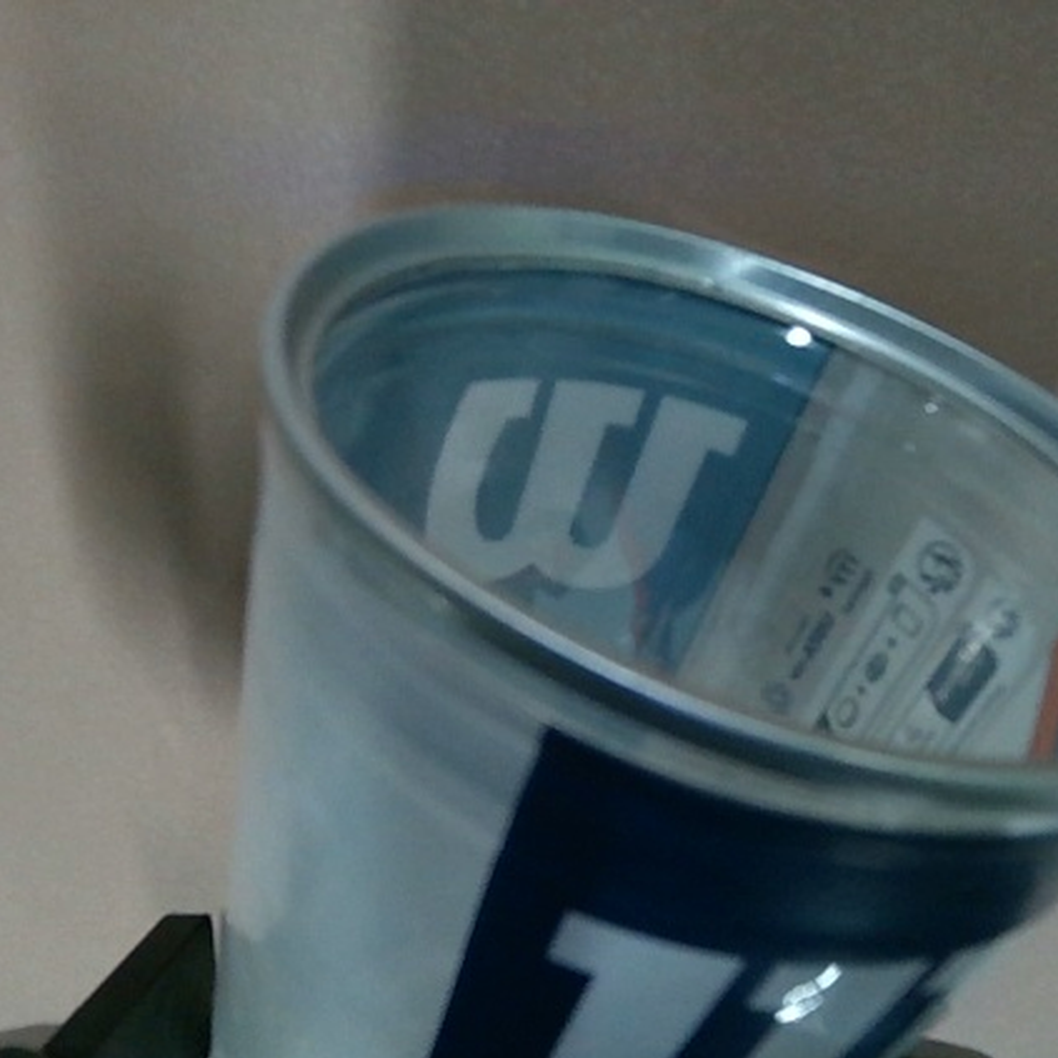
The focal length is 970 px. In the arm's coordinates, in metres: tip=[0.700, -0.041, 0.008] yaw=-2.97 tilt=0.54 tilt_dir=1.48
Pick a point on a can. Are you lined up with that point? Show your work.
Can: at (724, 649)
Where the gripper would land: (514, 923)
Offset right in the image ~ 0.033 m
Offset up in the image ~ 0.065 m
Image right, in the arm's axes = (cos(yaw), sin(yaw)) = (cos(-2.97), sin(-2.97)) = (-0.985, -0.171)
Image up, in the arm's axes = (-sin(yaw), cos(yaw)) = (0.171, -0.985)
Move = offset right * image right + offset up * image up = 0.033 * (-0.985, -0.171) + 0.065 * (0.171, -0.985) = (-0.021, -0.070) m
Target = tip + move = (0.700, -0.041) + (-0.021, -0.070) = (0.679, -0.111) m
Distance to move = sqrt((-0.021)**2 + (-0.070)**2) = 0.073 m
Lined up (within 0.02 m)? 0.073 >= 0.02, so no
